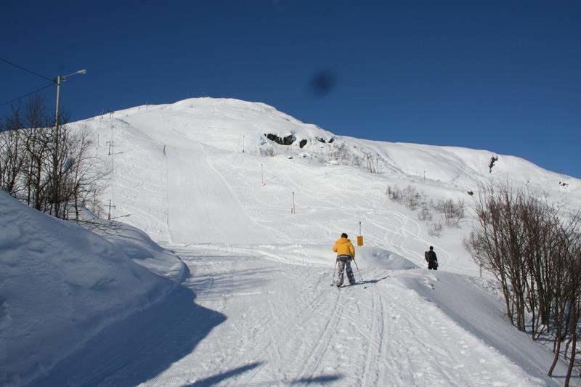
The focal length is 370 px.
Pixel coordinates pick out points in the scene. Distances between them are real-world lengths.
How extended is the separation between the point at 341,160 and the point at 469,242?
36.4 meters

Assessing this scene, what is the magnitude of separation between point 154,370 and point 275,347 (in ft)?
6.02

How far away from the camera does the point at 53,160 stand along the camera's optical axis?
13.3 m

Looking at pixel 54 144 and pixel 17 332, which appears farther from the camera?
pixel 54 144

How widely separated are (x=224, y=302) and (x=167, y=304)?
4.26 feet

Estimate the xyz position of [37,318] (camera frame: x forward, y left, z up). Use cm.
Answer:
(498, 342, -169)

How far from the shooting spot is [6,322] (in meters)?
4.56

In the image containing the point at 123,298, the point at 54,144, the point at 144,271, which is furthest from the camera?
the point at 54,144

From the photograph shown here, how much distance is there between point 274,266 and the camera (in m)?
14.6

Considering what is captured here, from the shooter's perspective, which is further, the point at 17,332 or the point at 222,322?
the point at 222,322

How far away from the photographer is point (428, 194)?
39656 millimetres

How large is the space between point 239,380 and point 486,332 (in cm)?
572

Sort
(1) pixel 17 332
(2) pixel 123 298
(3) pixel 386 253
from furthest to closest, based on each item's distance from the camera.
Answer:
(3) pixel 386 253 → (2) pixel 123 298 → (1) pixel 17 332

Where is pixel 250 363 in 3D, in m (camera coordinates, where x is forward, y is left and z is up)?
(5.28, 0.57, -2.43)

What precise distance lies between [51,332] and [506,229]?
39.9ft

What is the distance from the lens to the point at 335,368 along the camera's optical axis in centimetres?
513

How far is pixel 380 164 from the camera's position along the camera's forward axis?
251ft

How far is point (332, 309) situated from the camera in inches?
328

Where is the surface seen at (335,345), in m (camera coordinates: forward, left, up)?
(6.02, -0.74, -2.48)

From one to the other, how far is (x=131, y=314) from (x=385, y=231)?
25.0m

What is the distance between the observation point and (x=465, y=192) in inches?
1576

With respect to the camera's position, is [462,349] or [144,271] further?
[144,271]

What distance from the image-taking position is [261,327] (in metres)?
6.96
